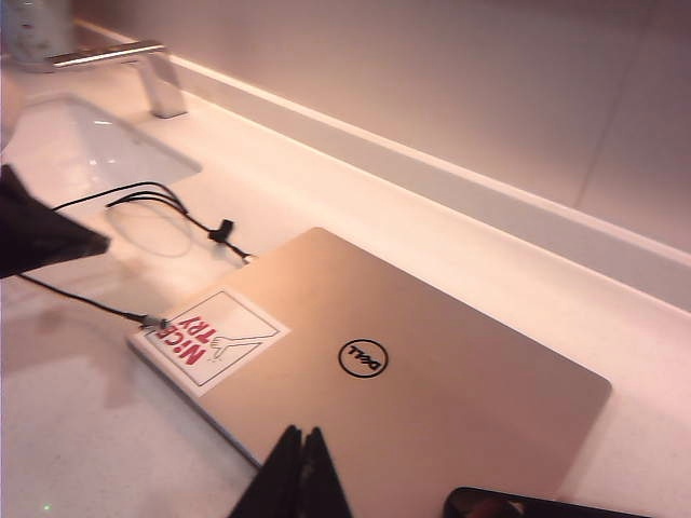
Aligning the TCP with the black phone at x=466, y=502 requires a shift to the right.
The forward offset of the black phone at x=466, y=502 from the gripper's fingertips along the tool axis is one hundred eleven millimetres.
